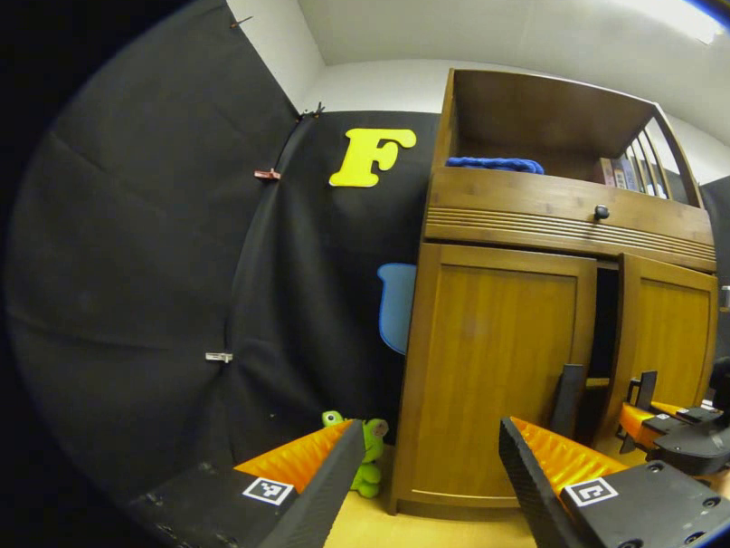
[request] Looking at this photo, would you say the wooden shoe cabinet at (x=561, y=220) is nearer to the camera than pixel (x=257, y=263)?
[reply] Yes.
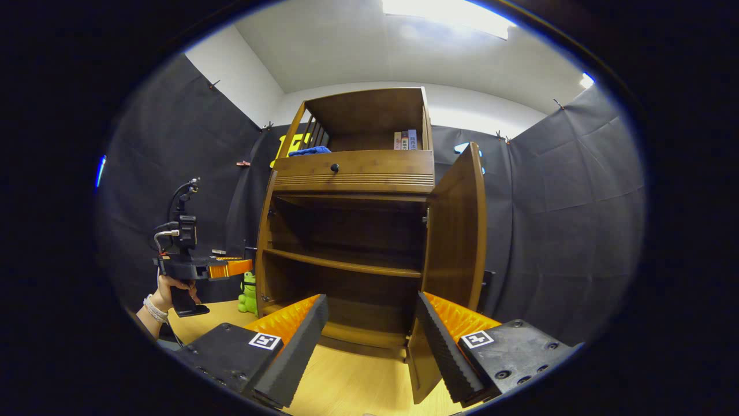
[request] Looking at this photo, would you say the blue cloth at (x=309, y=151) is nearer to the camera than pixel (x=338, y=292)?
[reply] Yes.
